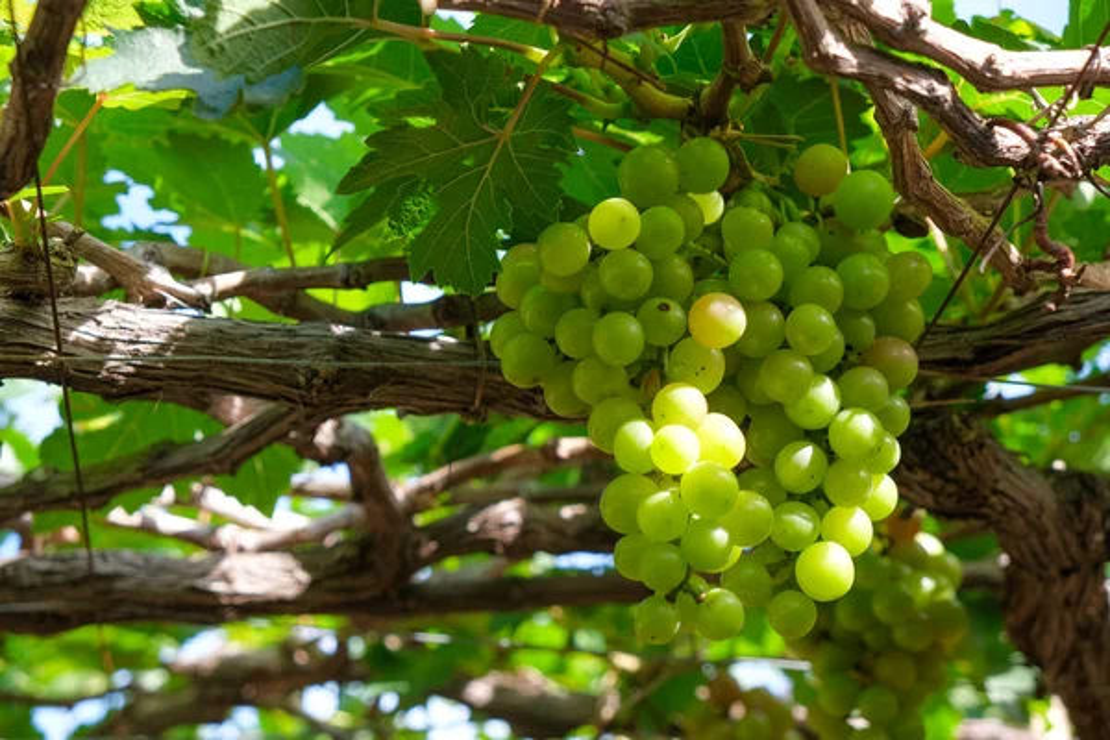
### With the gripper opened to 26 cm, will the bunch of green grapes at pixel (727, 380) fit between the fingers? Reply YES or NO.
YES

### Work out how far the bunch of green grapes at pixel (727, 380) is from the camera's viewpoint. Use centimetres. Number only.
73.3

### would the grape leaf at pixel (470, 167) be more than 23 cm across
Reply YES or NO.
NO

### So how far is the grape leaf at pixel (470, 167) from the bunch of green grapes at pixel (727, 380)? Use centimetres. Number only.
13.8

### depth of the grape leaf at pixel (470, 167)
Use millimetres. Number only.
764

